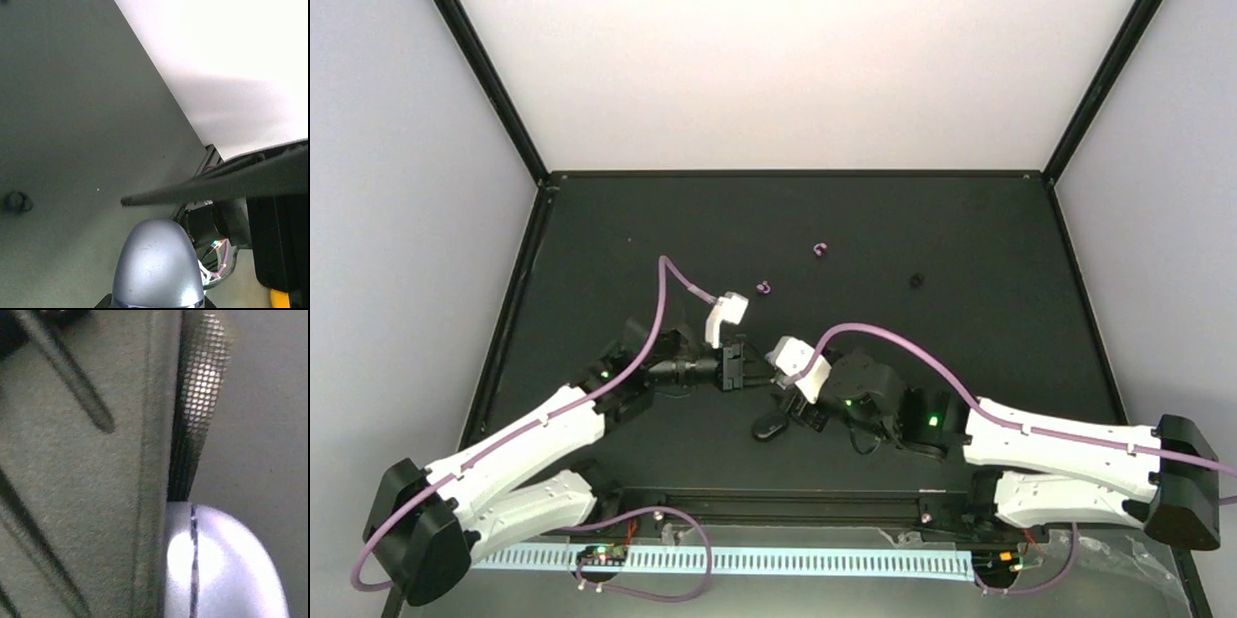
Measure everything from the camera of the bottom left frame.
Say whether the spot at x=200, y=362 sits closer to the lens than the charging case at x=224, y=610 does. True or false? False.
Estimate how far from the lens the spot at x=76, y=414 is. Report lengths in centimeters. Approximately 7.8 cm.
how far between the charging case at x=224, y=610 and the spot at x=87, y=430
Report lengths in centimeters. Approximately 4.1 cm.
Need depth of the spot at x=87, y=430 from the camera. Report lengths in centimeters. Approximately 7.7 cm.
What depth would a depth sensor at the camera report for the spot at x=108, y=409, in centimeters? Approximately 7.7 cm.
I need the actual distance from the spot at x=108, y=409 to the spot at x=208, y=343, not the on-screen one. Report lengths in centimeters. Approximately 4.3 cm.
